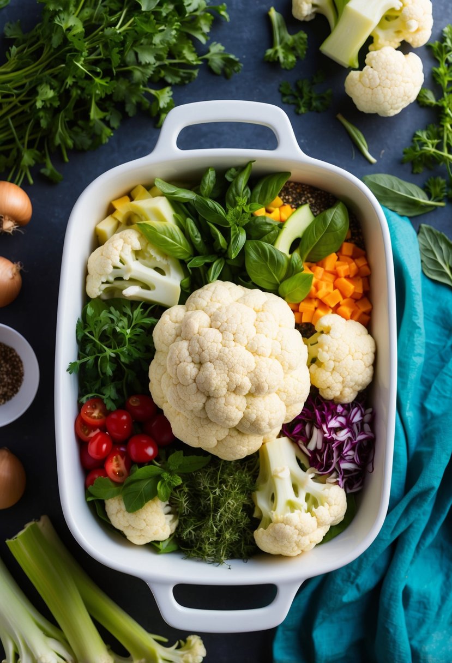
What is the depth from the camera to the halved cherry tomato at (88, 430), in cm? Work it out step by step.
Edge pixels: (77, 416), (98, 431)
True size parallel to the image plane ≈ 2.2 cm
Size in the image = √((98 − 77)² + (431 − 416)²) = 26 px
Focal length ≈ 1050 px
Distance = focal length × true size / size in the image = 1050 × 2.2 / 26 = 88.8 cm
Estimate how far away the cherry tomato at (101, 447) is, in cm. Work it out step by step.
Edge pixels: (100, 431), (100, 460)
True size parallel to the image plane ≈ 2.5 cm
Size in the image = 460 − 431 = 29 px
Distance = focal length × true size / size in the image = 1050 × 2.5 / 29 = 90.5 cm
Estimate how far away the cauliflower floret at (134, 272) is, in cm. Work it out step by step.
Edge pixels: (87, 270), (183, 270)
True size parallel to the image plane ≈ 8.0 cm
Size in the image = 183 − 87 = 96 px
Distance = focal length × true size / size in the image = 1050 × 8.0 / 96 = 87.5 cm
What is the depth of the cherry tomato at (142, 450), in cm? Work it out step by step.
Edge pixels: (126, 448), (158, 448)
True size parallel to the image plane ≈ 2.6 cm
Size in the image = 158 − 126 = 32 px
Distance = focal length × true size / size in the image = 1050 × 2.6 / 32 = 85.3 cm
